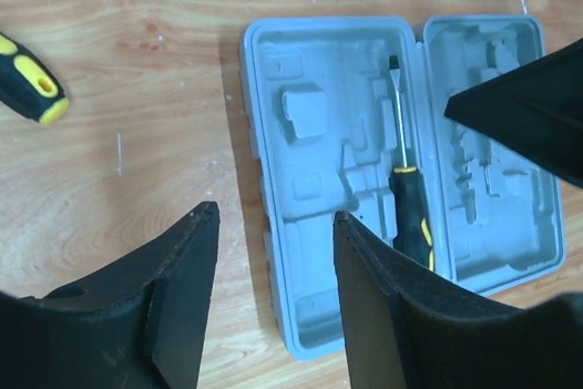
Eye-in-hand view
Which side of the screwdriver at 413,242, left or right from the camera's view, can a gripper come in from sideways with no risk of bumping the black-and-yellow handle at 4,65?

right

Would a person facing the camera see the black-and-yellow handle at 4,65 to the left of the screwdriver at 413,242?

no

